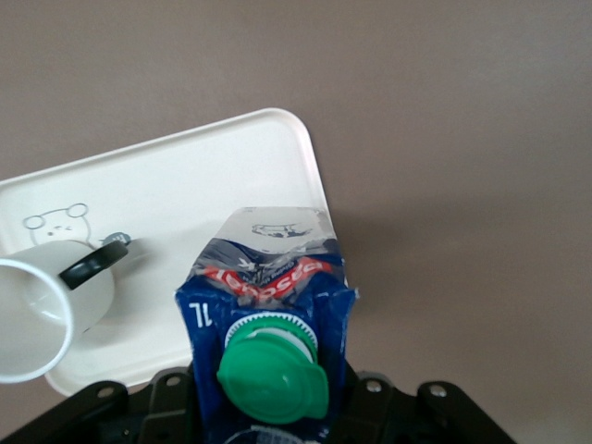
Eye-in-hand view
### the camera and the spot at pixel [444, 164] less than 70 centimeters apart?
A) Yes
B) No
A) Yes

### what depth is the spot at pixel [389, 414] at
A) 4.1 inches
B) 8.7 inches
A) 4.1 inches

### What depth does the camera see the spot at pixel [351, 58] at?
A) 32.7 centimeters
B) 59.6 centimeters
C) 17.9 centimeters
A) 32.7 centimeters

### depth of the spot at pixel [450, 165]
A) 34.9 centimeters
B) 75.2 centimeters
A) 34.9 centimeters

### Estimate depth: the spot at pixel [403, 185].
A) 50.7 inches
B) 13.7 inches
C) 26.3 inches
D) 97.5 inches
B) 13.7 inches

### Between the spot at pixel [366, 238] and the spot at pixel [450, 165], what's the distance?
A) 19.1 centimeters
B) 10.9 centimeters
B) 10.9 centimeters

